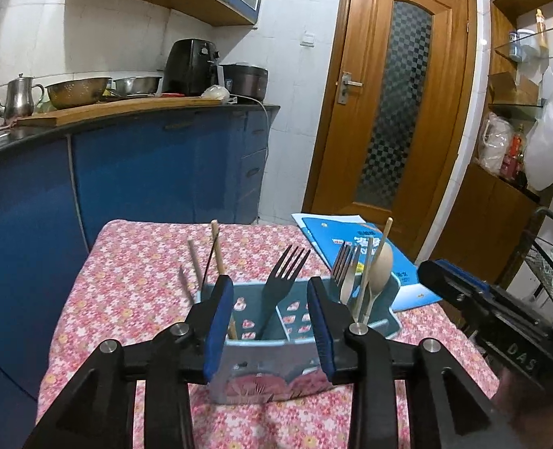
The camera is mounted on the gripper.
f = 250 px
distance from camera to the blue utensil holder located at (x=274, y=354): 15.3 centimetres
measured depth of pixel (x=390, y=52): 99.2 centimetres
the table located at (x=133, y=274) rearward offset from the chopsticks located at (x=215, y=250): 14.3 centimetres
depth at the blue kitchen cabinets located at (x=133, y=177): 54.9 centimetres
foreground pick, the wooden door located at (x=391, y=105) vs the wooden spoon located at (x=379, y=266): the wooden spoon
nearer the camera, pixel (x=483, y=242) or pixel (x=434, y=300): pixel (x=434, y=300)
